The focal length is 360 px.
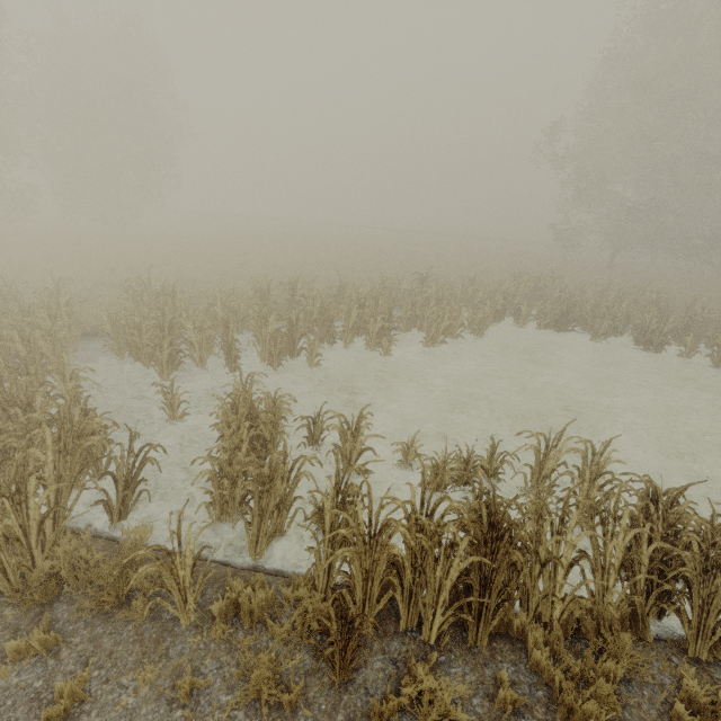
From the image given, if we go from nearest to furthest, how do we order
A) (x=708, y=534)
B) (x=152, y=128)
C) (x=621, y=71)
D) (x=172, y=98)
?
(x=708, y=534)
(x=621, y=71)
(x=152, y=128)
(x=172, y=98)

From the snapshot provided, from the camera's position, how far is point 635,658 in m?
4.14

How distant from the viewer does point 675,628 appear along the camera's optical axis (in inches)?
196

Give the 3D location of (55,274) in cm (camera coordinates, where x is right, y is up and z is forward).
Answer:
(-1428, 404, 1689)

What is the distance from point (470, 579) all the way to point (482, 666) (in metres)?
1.00

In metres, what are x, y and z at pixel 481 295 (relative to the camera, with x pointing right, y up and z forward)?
(5.41, 2.89, 16.11)

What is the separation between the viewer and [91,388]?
9.16 meters

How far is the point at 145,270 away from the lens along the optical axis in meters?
19.1

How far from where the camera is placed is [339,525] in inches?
176

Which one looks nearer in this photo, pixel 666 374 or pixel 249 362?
pixel 249 362

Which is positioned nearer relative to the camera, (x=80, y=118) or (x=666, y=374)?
(x=666, y=374)

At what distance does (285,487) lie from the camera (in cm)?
555

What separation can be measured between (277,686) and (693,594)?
4.75 meters

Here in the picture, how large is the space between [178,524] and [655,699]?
523 cm

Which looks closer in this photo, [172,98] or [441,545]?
[441,545]

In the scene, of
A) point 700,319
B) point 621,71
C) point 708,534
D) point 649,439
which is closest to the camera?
point 708,534

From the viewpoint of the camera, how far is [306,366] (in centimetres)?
1141

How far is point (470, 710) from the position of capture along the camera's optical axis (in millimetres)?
3572

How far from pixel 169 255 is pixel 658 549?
86.4 feet

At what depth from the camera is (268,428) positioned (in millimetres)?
6637

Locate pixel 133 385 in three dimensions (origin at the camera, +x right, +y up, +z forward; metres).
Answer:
(-5.93, -0.66, 9.42)
